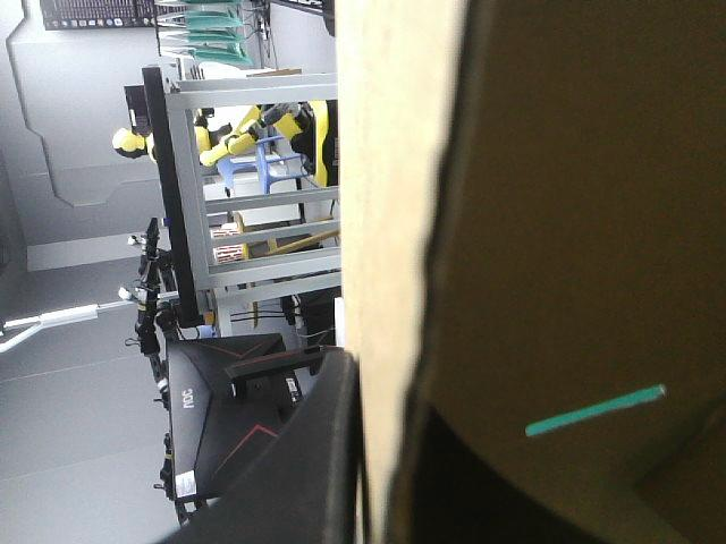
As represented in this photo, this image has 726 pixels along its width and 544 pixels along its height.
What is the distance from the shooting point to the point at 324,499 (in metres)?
0.07

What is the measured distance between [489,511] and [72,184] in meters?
5.24

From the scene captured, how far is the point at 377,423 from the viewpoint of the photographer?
0.09m

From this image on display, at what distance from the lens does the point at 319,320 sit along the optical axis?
3.95 meters

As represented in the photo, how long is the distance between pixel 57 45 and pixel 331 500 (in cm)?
526.8

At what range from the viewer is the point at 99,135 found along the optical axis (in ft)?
15.29

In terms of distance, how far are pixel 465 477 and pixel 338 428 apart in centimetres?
2.2

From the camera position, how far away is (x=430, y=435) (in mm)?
81

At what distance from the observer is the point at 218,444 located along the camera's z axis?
76.37 inches

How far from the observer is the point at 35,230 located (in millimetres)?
4696

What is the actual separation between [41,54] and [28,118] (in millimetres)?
508

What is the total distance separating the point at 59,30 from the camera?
448.1cm

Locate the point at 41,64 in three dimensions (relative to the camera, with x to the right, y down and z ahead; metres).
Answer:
(-2.493, -1.420, 4.460)

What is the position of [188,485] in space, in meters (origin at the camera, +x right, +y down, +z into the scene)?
(-0.527, 0.753, 1.760)

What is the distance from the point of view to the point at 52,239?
15.603 ft

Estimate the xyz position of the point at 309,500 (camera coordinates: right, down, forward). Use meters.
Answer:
(-0.006, 0.030, 0.067)
